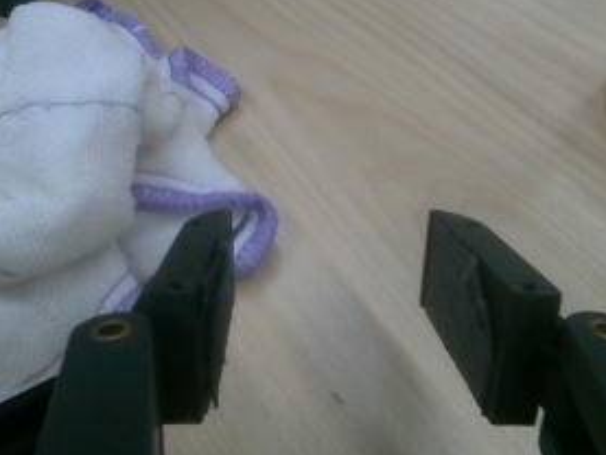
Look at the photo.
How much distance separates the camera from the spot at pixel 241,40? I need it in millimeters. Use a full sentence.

The spot at pixel 241,40 is at a depth of 198 millimeters.

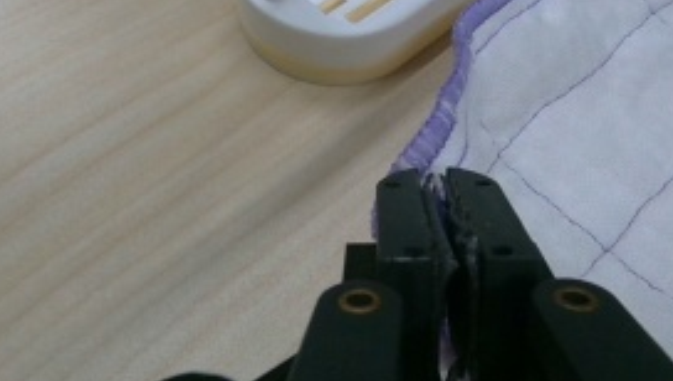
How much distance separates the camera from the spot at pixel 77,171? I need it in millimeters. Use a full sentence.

The spot at pixel 77,171 is at a depth of 166 millimeters.

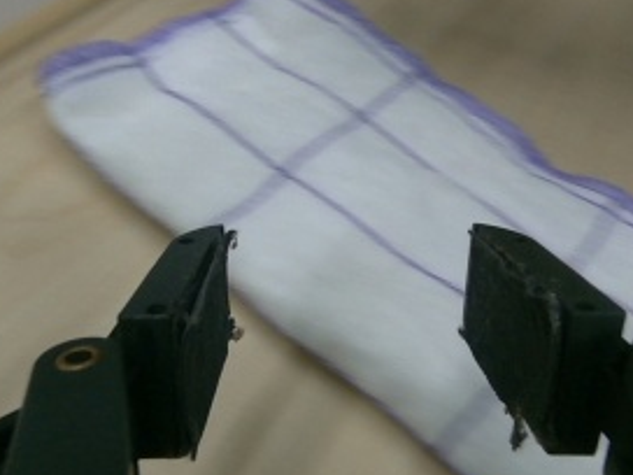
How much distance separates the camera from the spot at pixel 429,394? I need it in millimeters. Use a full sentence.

The spot at pixel 429,394 is at a depth of 158 millimeters.

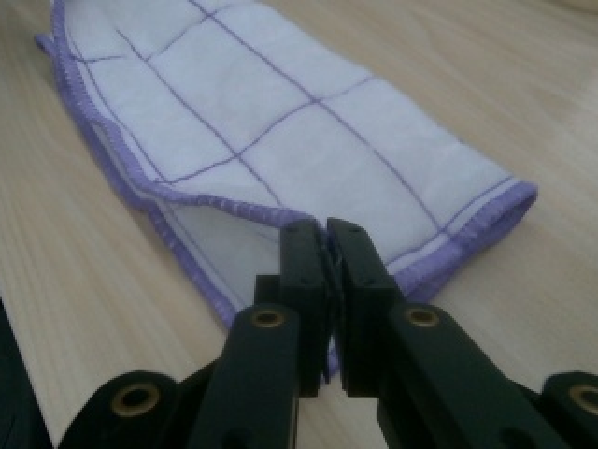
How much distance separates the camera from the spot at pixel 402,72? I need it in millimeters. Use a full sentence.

The spot at pixel 402,72 is at a depth of 219 millimeters.

